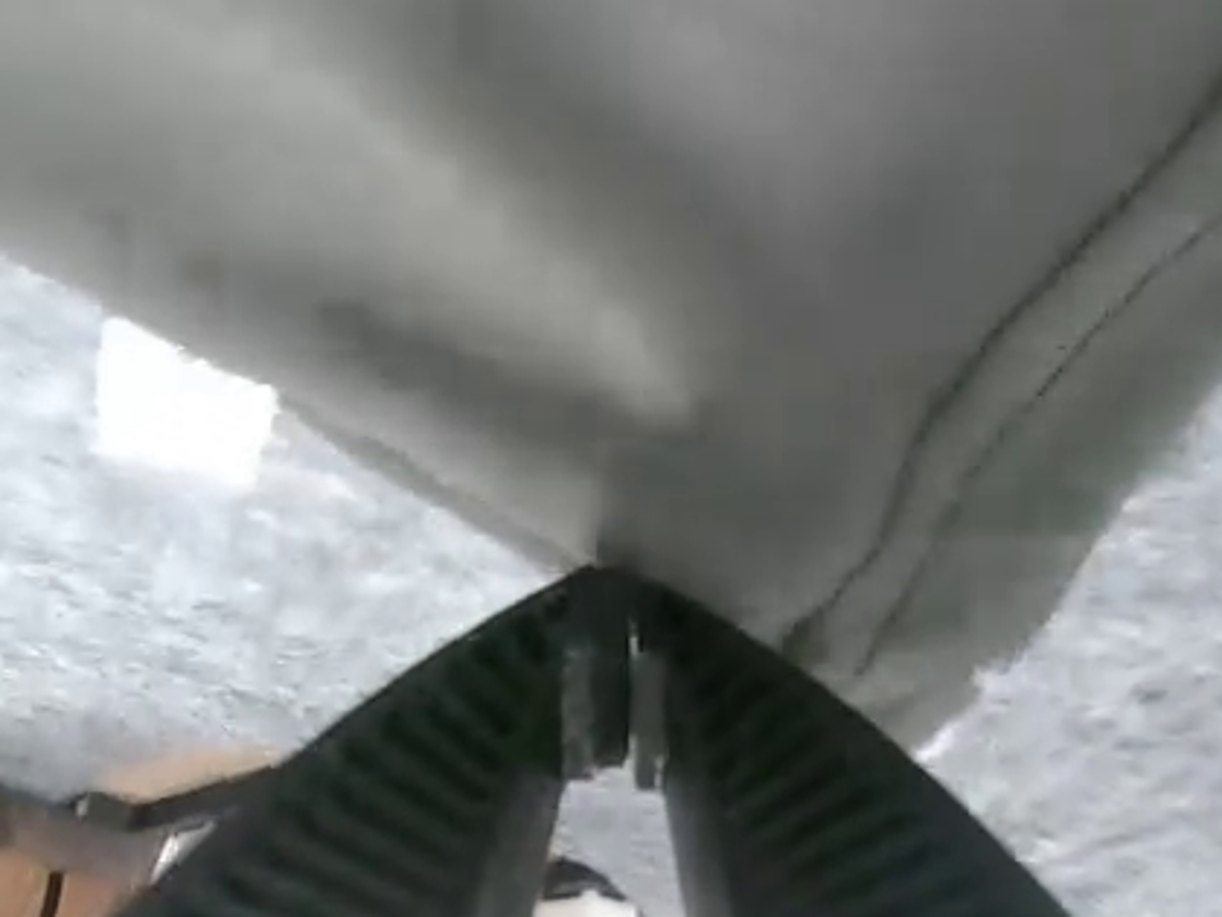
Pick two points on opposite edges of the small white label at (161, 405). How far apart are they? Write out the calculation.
Physical size ≈ 2.1 cm
Opposite edges: (98, 384), (269, 441)
Apparent size = sqrt((269 - 98)^2 + (441 - 384)^2) = 180 px
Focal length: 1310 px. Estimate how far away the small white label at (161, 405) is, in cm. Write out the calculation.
Depth = focal length * physical size / apparent size = 1310 * 2.1 / 180 = 15.3 cm
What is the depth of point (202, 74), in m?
0.119
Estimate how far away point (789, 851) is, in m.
0.095
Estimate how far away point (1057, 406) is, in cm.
12.3
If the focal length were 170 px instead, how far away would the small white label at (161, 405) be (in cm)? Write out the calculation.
Depth = focal length * physical size / apparent size = 170 * 2.1 / 180 = 2.0 cm
